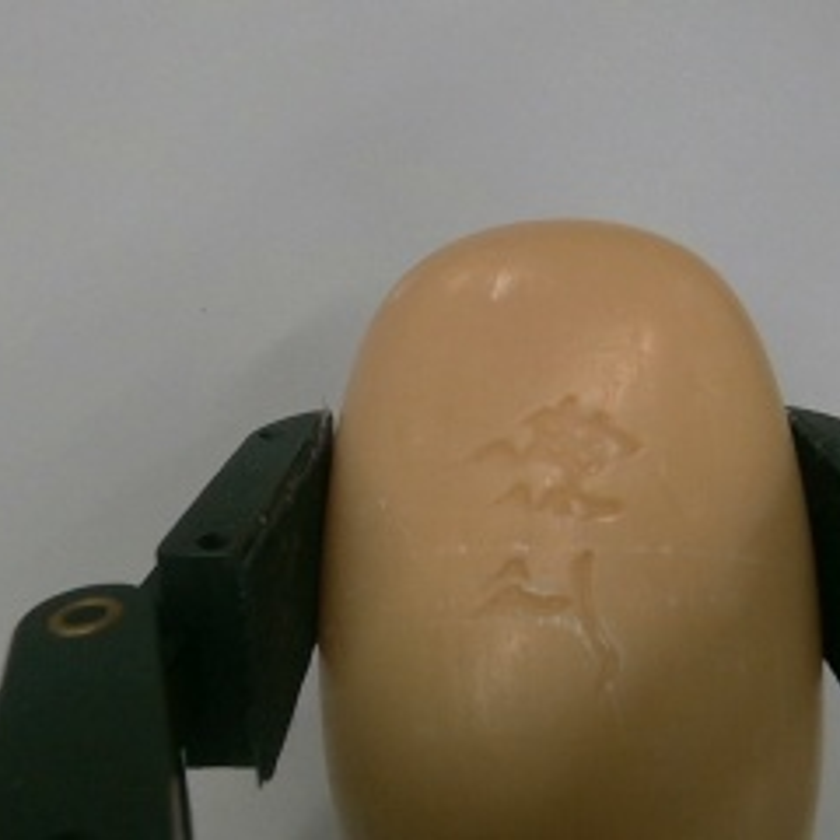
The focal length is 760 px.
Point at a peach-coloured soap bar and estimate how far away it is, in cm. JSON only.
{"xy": [572, 663], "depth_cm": 6.7}
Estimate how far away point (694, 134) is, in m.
0.182
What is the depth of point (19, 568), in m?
0.144
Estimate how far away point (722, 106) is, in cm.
18.6
